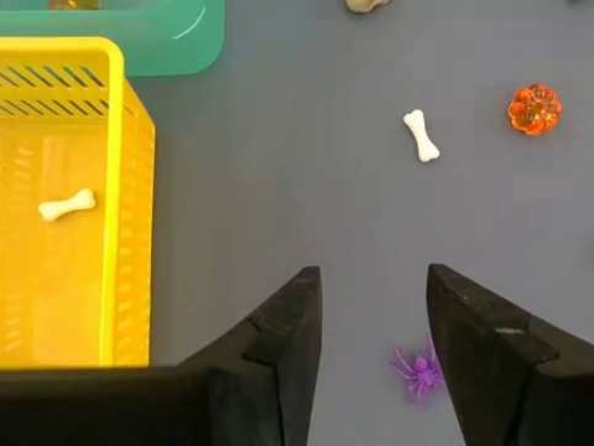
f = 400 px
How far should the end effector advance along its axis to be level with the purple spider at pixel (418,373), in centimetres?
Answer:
5.6 cm
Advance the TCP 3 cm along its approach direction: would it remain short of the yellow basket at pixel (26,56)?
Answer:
Yes
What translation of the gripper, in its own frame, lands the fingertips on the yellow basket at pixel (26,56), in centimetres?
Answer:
Left: 12.4 cm, up: 6.1 cm, forward: 6.3 cm
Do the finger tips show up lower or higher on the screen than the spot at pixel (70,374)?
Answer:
Higher
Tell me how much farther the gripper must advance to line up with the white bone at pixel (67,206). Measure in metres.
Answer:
0.085 m
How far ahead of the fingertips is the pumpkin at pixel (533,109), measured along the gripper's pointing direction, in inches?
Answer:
4.0 in
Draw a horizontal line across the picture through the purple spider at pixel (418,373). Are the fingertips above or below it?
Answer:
Above
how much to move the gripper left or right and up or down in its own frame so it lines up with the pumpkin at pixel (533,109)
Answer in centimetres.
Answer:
Right: 8.5 cm, up: 3.9 cm
